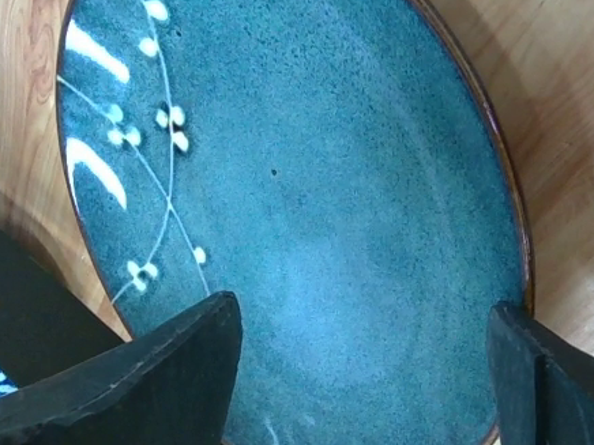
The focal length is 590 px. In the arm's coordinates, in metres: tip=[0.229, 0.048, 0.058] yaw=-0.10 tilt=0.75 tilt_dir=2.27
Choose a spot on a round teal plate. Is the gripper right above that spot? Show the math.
Round teal plate: pixel (318, 211)
Where the gripper would land: (428, 260)
Offset right in the image ≈ -0.046 m
Offset up in the image ≈ 0.005 m
Image right, in the arm's axes = (cos(yaw), sin(yaw)) = (cos(-0.10), sin(-0.10)) = (0.995, -0.100)
Image up, in the arm's axes = (-sin(yaw), cos(yaw)) = (0.100, 0.995)
Move = offset right * image right + offset up * image up = -0.046 * (0.995, -0.100) + 0.005 * (0.100, 0.995) = (-0.045, 0.010) m
Target = tip + move = (0.229, 0.048) + (-0.045, 0.010) = (0.184, 0.058) m
Distance to move = sqrt((-0.045)^2 + 0.010^2) = 0.046 m
Lined up (within 0.02 m)? 0.046 >= 0.02, so no
